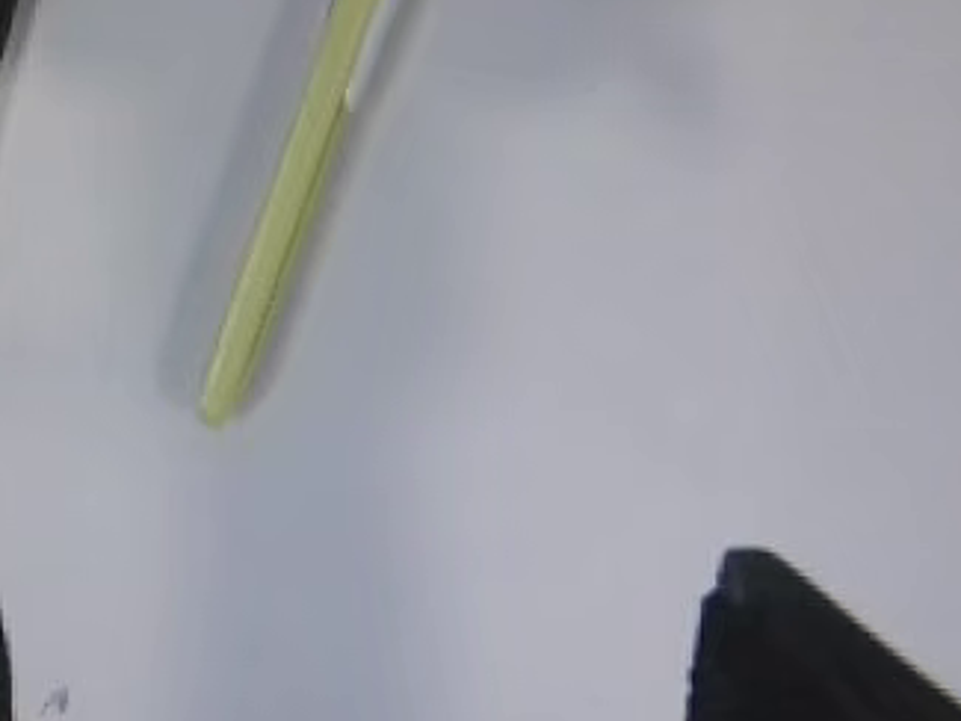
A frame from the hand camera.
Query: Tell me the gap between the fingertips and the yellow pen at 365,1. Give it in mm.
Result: About 199 millimetres.
